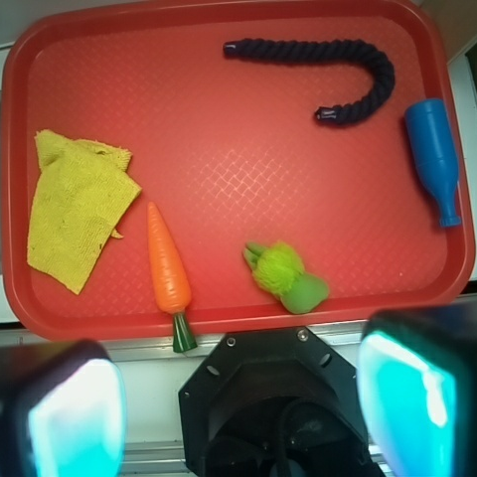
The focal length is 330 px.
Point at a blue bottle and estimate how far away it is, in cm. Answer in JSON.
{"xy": [434, 160], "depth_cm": 27.7}
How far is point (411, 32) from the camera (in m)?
0.307
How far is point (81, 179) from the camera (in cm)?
26.8
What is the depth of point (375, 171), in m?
0.299
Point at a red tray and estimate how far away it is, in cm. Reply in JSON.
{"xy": [232, 169], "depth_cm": 29.3}
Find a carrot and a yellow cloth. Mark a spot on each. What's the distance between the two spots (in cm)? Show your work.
Carrot: at (168, 266), depth ≈ 26.6 cm
Yellow cloth: at (77, 209), depth ≈ 27.1 cm
Difference across the image ≈ 9.2 cm
Depth difference = 27.1 - 26.6 = 0.5 cm
Total distance = √(difference across the image² + depth difference²) = √(9.2² + 0.5²) = 9.2 cm
